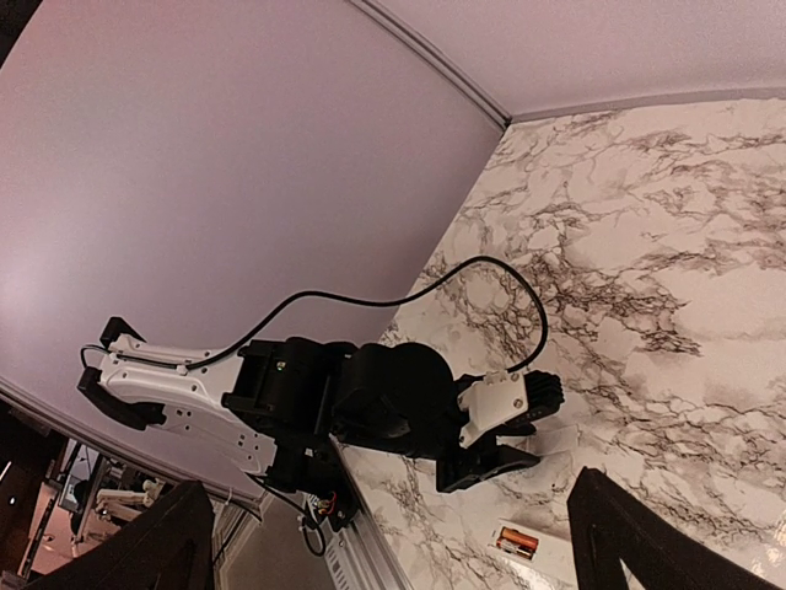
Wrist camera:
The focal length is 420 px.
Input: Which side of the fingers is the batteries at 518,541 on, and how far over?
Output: Something like 12.5 centimeters right.
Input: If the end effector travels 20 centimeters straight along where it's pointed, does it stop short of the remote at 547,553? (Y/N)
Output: N
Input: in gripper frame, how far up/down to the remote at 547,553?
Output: Go 25.2 centimeters down.
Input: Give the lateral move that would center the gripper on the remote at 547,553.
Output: Best guess: 14.2 centimeters right.
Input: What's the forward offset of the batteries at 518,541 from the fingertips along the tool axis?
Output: That'd be 13.5 centimeters.
